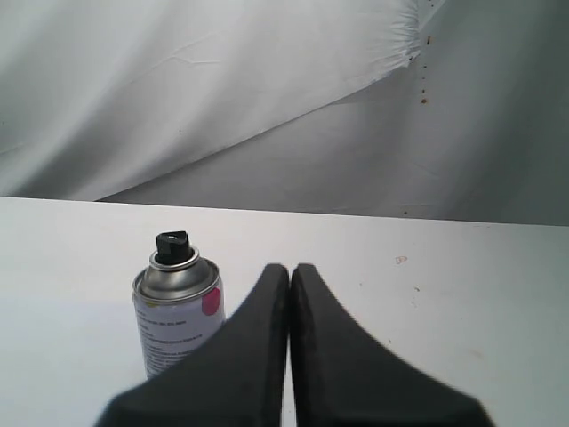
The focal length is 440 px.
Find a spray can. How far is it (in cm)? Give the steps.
Location: (177, 306)
Edge pixels: (135, 308), (222, 292)
Apparent size = sqrt((222 - 135)^2 + (308 - 292)^2) = 88 px
True size: about 5.8 cm
Depth = focal length * true size / apparent size = 440 * 5.8 / 88 = 29.0 cm
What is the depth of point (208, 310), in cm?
29.5
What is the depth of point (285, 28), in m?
0.896
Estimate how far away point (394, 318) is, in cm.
46.4
